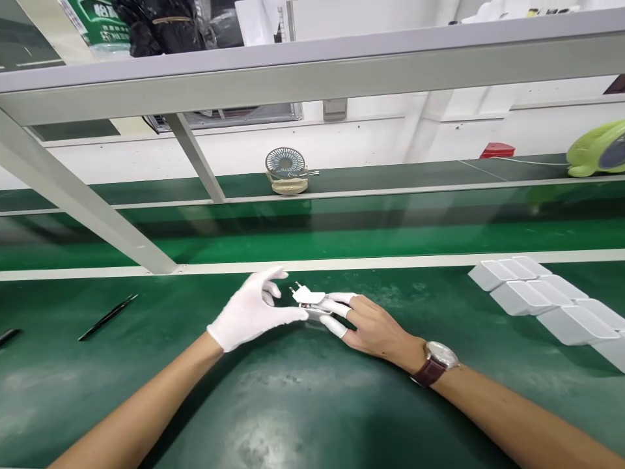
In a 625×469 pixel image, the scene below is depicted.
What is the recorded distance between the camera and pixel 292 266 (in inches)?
14.63

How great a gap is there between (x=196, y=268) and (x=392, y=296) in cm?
45.7

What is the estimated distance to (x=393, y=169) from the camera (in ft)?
3.50

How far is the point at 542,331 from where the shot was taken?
1.177 feet

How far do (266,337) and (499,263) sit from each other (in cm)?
48.2

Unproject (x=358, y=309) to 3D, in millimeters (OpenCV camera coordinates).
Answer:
(71, 152, 314)

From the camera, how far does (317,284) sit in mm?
443

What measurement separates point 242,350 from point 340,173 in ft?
3.35

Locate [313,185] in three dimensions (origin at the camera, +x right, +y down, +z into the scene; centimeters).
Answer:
(0.3, -33.6, 106.3)

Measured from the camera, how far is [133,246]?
16.00 inches

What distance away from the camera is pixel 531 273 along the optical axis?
1.320 ft

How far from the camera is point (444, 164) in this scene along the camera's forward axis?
3.492ft

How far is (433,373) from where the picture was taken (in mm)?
265

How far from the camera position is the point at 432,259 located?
1.356 feet

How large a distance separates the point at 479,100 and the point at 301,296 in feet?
6.98

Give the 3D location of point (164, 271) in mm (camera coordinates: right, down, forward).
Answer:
(-375, 126, 496)
